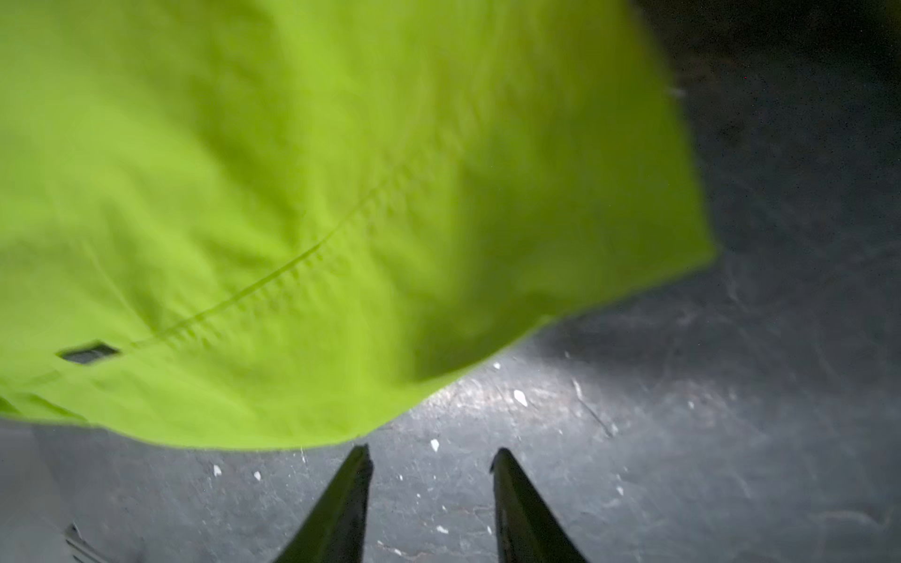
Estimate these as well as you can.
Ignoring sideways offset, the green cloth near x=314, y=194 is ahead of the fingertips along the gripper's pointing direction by 0.04 meters.
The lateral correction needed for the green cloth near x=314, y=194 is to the left.
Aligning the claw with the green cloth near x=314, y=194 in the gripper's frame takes 0.04 meters to the left and 0.07 meters up.
